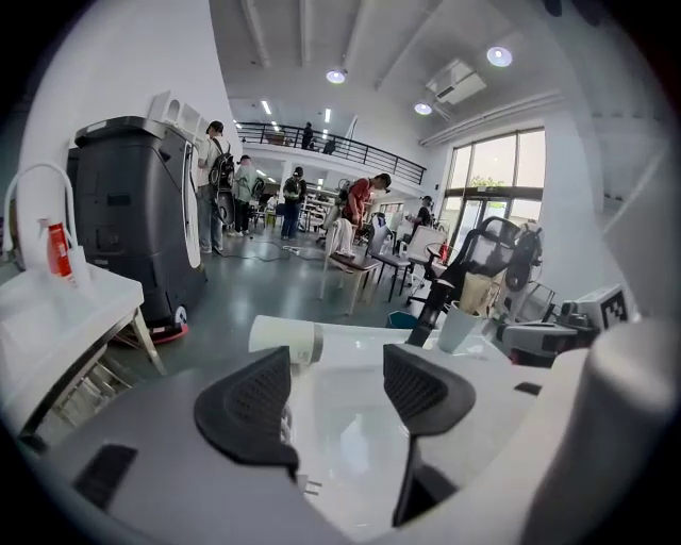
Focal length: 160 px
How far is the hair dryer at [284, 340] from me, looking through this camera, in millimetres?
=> 221mm
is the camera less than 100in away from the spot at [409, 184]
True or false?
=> false
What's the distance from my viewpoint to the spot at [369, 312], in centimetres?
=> 139.0cm
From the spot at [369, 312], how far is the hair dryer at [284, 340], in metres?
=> 1.253m
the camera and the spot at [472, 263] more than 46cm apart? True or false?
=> true
